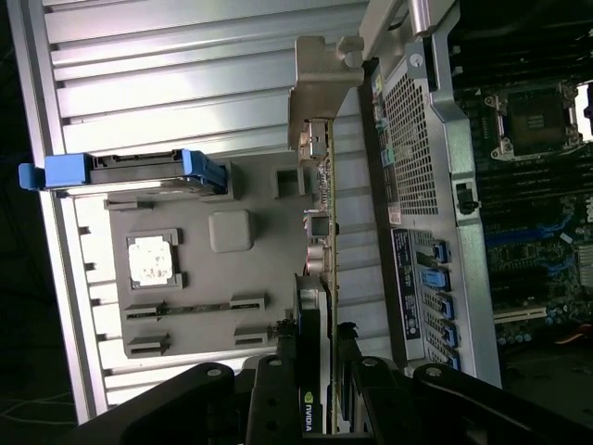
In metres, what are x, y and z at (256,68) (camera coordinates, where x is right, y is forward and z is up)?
(-0.042, 0.392, 0.171)

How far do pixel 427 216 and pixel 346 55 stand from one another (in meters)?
0.182

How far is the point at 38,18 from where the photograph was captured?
0.390 meters

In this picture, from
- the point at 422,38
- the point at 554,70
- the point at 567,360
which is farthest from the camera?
the point at 554,70

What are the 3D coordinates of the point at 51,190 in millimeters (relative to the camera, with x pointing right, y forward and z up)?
(-164, 242, 25)

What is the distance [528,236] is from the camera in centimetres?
38.1

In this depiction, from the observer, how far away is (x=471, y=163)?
23.0cm

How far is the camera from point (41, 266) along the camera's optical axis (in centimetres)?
123.9

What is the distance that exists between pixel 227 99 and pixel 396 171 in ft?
0.642

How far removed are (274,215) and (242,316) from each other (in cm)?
11.5

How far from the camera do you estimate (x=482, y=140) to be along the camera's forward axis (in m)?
0.377

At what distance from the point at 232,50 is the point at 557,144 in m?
0.358

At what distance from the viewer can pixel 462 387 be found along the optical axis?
9.4 centimetres

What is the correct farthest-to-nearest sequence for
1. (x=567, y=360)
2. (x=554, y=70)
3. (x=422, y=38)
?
1. (x=554, y=70)
2. (x=567, y=360)
3. (x=422, y=38)

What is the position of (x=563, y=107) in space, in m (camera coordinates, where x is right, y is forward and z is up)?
(0.279, 0.375, 0.125)

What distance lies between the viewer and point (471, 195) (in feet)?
0.758

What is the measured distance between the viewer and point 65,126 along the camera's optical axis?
393 millimetres

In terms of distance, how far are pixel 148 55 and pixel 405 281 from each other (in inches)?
14.45

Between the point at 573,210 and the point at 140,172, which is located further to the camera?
the point at 573,210

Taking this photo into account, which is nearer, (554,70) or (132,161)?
(132,161)

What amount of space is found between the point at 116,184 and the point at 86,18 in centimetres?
26.8

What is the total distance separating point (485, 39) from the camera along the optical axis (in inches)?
14.64
